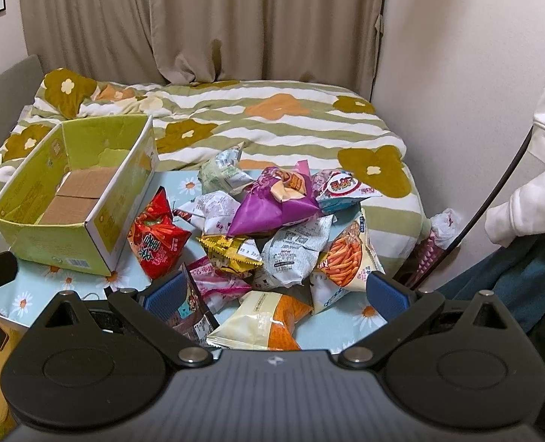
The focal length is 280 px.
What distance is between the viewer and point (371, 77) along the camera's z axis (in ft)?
4.61

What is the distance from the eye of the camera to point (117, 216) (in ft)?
1.30

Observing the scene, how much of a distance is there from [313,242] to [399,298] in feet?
0.84

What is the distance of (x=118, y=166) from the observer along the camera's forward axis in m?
0.56

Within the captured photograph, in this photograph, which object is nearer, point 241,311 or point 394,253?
point 241,311

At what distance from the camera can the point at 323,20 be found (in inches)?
47.55

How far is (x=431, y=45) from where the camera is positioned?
83.4cm

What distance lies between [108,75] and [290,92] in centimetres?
115.0

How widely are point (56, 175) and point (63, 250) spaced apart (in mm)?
275

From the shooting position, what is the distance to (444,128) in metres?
0.87

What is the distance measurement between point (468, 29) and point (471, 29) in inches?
0.57

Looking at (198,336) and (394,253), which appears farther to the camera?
(394,253)

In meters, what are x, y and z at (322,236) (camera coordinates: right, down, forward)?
(0.065, 0.021, 0.360)

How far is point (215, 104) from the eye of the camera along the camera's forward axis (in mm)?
1167

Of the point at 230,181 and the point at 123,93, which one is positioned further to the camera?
the point at 123,93

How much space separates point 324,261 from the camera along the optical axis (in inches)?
13.56

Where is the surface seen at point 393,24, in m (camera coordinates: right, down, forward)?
(0.624, -1.003, 1.073)

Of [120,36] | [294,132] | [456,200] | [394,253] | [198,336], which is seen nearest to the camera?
[198,336]

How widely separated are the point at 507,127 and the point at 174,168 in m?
1.05

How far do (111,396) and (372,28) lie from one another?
1.68 m

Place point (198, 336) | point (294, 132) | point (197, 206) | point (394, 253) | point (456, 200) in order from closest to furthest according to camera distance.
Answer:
point (198, 336)
point (197, 206)
point (394, 253)
point (456, 200)
point (294, 132)

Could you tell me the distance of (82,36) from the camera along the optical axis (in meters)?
1.09

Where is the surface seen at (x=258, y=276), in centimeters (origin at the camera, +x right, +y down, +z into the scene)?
(-1.9, 7.3, 36.7)
